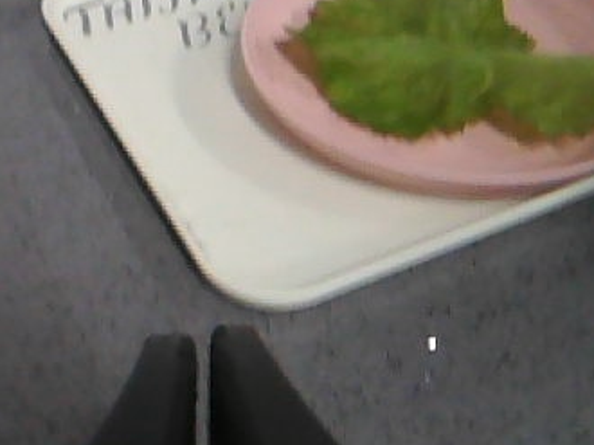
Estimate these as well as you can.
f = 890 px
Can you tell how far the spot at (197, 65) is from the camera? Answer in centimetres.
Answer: About 44.4 centimeters.
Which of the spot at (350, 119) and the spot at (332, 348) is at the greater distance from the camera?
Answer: The spot at (350, 119).
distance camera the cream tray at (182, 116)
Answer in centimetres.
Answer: About 41.7 centimeters.
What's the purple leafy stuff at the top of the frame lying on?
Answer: It's green, not purple; it's on a pink plate.
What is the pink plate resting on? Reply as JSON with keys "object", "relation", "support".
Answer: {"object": "pink plate", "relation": "on", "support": "cream tray"}
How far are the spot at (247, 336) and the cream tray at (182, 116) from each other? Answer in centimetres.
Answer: About 31.4 centimeters.
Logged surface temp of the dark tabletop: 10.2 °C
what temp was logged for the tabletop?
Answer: 10.2 °C
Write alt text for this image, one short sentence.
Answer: A pink plate with green leaves sits on a cream tray on a dark grey surface.
